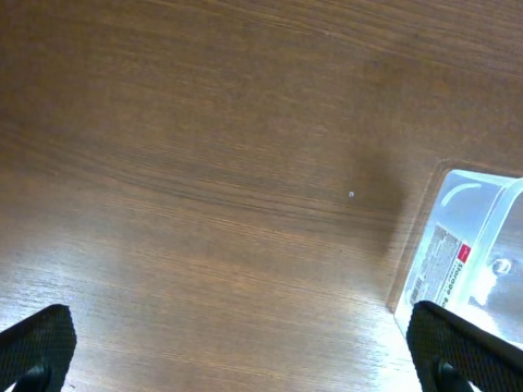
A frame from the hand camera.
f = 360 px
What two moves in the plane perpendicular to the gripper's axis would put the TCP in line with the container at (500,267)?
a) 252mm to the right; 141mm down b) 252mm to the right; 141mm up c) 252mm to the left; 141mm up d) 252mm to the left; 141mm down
a
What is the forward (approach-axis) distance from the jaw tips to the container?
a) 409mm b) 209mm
b
